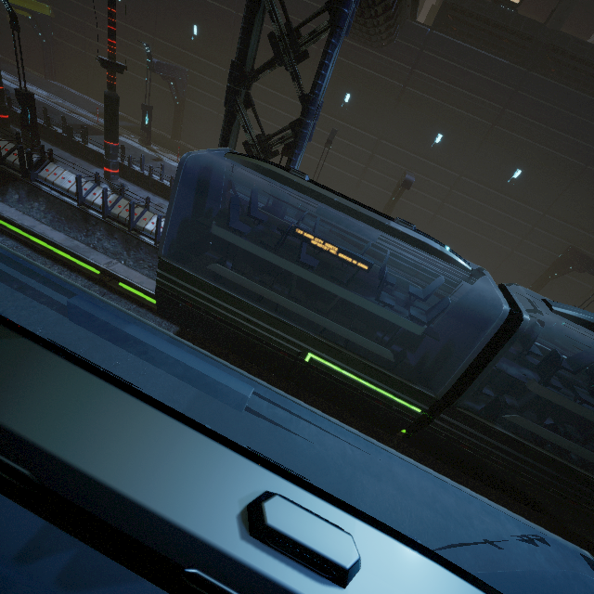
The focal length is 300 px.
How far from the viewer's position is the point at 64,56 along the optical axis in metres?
24.3

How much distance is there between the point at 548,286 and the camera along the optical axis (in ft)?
71.2

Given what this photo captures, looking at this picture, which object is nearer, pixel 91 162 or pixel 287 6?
pixel 91 162

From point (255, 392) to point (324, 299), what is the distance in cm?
372

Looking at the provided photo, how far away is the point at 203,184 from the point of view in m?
7.97

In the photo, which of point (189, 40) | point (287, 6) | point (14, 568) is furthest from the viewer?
point (189, 40)

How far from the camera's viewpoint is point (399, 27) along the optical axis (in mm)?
17031

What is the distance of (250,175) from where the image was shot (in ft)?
77.6

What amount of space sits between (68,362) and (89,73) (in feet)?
110

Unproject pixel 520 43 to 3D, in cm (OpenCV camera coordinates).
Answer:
(1251, -1422, 1664)

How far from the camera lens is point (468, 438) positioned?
7.60 metres

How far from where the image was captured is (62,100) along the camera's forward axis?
21.9 meters

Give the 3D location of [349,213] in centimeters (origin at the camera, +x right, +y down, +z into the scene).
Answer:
(122, -195, 689)

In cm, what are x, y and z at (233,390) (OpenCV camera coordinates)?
(-57, 83, 265)

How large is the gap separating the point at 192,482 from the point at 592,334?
1221 inches

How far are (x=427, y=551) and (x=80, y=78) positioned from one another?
117 feet

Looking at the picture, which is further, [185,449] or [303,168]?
[303,168]

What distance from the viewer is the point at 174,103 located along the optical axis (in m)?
22.5

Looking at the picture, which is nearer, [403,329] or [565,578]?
[565,578]

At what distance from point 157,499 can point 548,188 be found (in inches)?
1011

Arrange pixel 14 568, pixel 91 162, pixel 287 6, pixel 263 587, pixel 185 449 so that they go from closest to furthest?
pixel 263 587
pixel 185 449
pixel 14 568
pixel 91 162
pixel 287 6

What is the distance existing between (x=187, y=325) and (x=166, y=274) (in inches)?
69.2

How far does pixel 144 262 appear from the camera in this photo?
11711 millimetres
